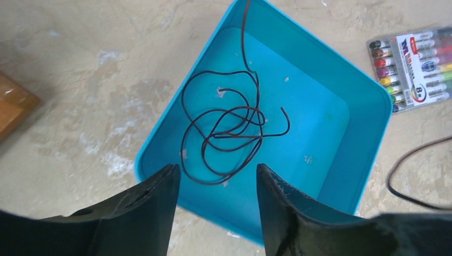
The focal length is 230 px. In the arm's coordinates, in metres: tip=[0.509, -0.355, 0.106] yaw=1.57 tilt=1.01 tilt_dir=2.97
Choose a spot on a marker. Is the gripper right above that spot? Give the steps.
Marker: pixel (386, 71)
Where the gripper would land: (200, 168)
Offset right in the image ≈ 0.232 m
Offset up in the image ≈ 0.120 m
Image right, in the arm's axes = (cos(yaw), sin(yaw)) = (cos(1.57), sin(1.57)) = (0.001, 1.000)
Image up, in the arm's axes = (-sin(yaw), cos(yaw)) = (-1.000, 0.001)
Move = offset right × image right + offset up × image up = 0.232 × (0.001, 1.000) + 0.120 × (-1.000, 0.001) = (-0.120, 0.232) m
Goal = tip + move = (0.509, -0.355) + (-0.120, 0.232) = (0.389, -0.123) m
Length of the move = √((-0.120)² + 0.232²) = 0.261 m
Lined up (within 0.02 m)? 0.261 ≥ 0.02, so no
